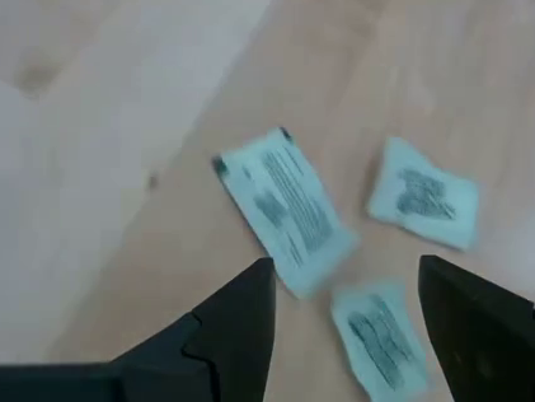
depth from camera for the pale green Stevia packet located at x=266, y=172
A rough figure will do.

16 cm

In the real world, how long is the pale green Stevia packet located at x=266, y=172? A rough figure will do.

6 cm

